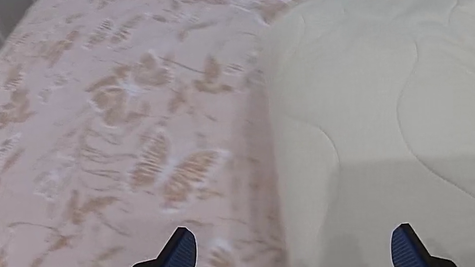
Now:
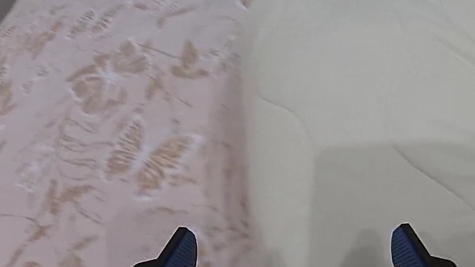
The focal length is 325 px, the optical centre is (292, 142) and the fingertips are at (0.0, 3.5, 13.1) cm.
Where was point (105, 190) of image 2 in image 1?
[130, 202]
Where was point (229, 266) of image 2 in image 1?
out of view
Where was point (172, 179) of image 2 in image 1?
[199, 192]
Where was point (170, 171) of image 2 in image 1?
[196, 185]
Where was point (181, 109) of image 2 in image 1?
[205, 123]
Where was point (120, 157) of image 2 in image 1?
[144, 170]
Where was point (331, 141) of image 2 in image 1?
[358, 157]
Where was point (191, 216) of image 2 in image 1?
[218, 228]
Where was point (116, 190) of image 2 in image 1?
[141, 202]
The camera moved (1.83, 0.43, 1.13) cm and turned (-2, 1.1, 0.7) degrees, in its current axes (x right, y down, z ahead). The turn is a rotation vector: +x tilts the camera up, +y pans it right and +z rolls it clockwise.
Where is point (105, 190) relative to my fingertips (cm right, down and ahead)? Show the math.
In image 1: (130, 202)
Lens distortion: too large to triangulate
Estimated depth ≈ 29.0 cm
Right of the camera ≈ -19.0 cm
Down from the camera ≈ 4.9 cm
From the fingertips = (right, down, depth) − fingertips = (-19.0, 4.9, 29.0) − (0.0, 3.5, 13.1) = (-19.0, 1.4, 15.9) cm
Is that point where the fingertips would close? no
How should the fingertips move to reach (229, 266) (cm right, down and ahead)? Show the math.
In image 1: out of view, so can't triangulate
Estimated depth ≈ 24.4 cm
Right of the camera ≈ -5.0 cm
Down from the camera ≈ 10.0 cm
From the fingertips = (right, down, depth) − fingertips = (-5.0, 10.0, 24.4) − (0.0, 3.5, 13.1) = (-5.0, 6.5, 11.3) cm
Is that point where the fingertips would close? no
